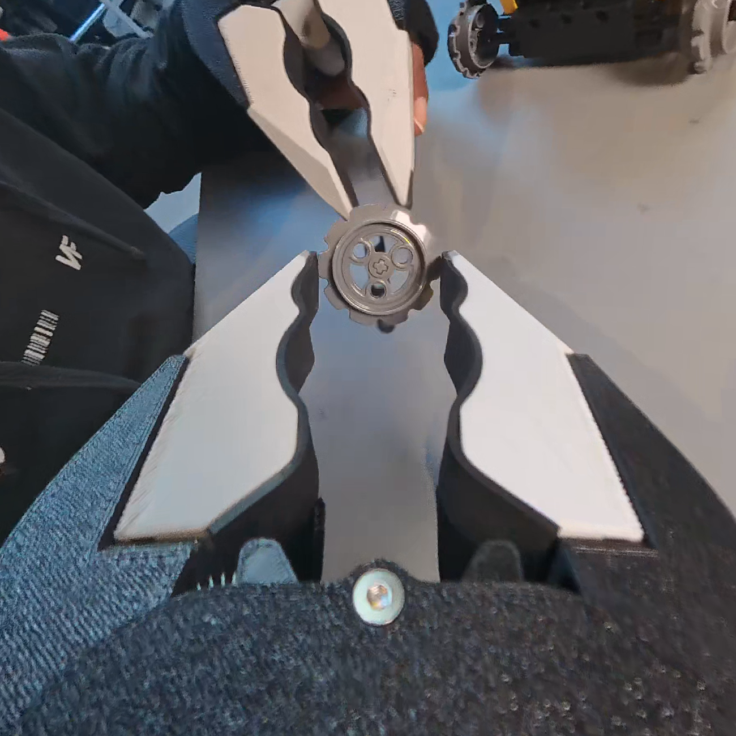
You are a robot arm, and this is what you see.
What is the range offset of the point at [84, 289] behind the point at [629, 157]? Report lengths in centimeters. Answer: 10.4 cm
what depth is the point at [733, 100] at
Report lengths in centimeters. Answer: 16.0 cm
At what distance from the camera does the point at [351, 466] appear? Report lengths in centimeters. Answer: 21.7 cm
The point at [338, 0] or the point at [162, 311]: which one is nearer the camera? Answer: The point at [338, 0]
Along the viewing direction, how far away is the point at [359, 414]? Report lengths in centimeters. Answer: 22.2 cm
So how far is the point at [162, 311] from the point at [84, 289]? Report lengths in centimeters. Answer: 4.8 cm
